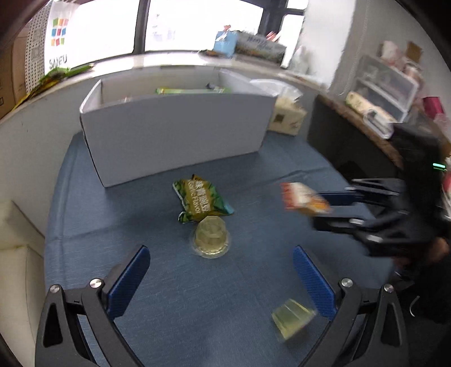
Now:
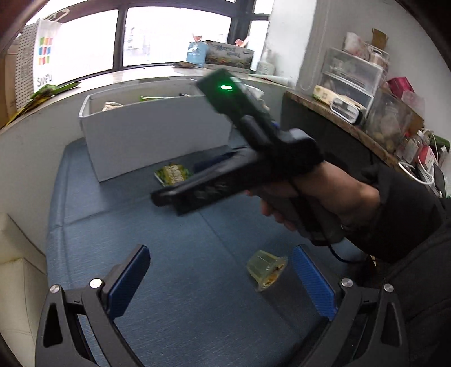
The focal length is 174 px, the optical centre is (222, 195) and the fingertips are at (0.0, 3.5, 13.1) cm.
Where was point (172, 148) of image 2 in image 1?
[196, 153]
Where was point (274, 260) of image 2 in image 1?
[305, 314]
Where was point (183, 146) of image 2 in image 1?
[208, 152]
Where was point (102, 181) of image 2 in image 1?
[108, 187]
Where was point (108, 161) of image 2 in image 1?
[115, 164]
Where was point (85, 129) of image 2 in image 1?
[86, 126]
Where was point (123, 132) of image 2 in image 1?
[135, 132]
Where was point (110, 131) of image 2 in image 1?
[119, 130]
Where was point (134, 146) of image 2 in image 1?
[149, 149]
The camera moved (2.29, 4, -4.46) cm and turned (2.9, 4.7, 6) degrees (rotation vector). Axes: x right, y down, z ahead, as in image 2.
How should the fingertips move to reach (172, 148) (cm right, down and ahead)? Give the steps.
Match in image 1: (196, 153)
Lens distortion: too large to triangulate
Depth ≈ 30.5 cm
Right of the camera ≈ -9.2 cm
Down from the camera ≈ -8.7 cm
From the fingertips = (right, down, depth) - fingertips = (-9.2, -8.7, 30.5) - (0.0, 3.5, 13.1) = (-9.2, -12.2, 17.4) cm
Is that point where the fingertips would close? no
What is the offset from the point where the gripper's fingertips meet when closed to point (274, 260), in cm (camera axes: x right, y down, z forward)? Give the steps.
Match in image 1: (305, 314)
Lens distortion: too large to triangulate
Depth ≈ 16.6 cm
Right of the camera ≈ 5.4 cm
Down from the camera ≈ 6.8 cm
From the fingertips = (right, down, depth) - fingertips = (5.4, 6.8, 16.6) - (0.0, 3.5, 13.1) = (5.4, 3.3, 3.5) cm
Is that point where the fingertips would close? no
